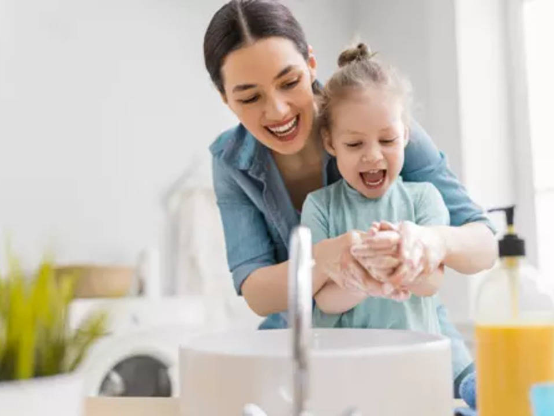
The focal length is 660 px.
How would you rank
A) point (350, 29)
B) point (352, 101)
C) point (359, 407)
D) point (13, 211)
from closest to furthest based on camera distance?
point (359, 407) → point (352, 101) → point (350, 29) → point (13, 211)

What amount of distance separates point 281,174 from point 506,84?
636 mm

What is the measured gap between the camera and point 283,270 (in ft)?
2.17

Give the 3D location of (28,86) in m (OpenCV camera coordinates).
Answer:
(-0.56, -0.27, 1.52)

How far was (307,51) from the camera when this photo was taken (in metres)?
0.65

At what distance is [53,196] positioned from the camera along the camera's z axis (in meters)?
1.55

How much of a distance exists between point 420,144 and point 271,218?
0.18m

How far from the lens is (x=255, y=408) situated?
318 mm

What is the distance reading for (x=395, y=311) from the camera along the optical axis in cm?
63

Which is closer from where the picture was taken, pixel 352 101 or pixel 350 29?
pixel 352 101

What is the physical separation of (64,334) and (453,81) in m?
0.84

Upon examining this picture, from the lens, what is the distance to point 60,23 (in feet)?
5.02

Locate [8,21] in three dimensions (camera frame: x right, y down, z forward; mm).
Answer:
(-580, -404, 1460)

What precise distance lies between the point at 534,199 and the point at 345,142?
0.63 meters

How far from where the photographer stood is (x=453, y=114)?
1.02 metres

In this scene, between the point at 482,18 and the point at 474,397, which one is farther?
the point at 482,18

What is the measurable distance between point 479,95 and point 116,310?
2.54 ft

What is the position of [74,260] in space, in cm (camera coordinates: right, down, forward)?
(-50, 13, 165)

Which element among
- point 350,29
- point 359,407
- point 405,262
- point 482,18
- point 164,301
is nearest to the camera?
point 359,407

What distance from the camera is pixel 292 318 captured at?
297mm

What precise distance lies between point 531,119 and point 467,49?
197 millimetres

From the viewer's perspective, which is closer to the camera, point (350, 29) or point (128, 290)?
point (350, 29)

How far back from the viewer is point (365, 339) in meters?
0.48
